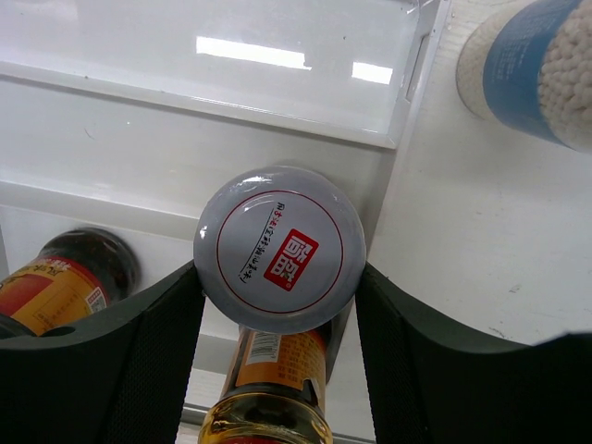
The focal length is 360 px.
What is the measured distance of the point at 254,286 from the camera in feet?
0.432

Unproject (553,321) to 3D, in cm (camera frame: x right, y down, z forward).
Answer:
(19.0, 6.9, 26.4)

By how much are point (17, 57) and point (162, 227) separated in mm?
131

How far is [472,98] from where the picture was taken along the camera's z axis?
0.193m

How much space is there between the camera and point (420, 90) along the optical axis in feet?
0.572

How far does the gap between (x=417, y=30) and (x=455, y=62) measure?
1.21 inches

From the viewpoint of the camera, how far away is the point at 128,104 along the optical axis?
0.730 feet

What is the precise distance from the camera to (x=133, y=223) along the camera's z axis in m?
0.256

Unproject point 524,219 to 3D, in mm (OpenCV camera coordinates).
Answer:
(150, -5, 236)

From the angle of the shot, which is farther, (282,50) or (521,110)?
(282,50)

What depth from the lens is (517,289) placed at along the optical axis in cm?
25.6

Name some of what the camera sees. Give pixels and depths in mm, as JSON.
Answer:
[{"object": "silver-lidded jar", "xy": [280, 248], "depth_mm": 128}, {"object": "white-and-blue bottle", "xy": [536, 65], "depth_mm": 126}]

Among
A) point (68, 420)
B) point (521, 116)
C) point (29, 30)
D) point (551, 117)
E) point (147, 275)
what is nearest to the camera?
point (68, 420)

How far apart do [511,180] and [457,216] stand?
3.9cm

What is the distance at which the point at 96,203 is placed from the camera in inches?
9.90

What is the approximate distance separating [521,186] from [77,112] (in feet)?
0.935

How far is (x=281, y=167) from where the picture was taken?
0.127m

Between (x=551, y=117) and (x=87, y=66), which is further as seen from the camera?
(x=87, y=66)
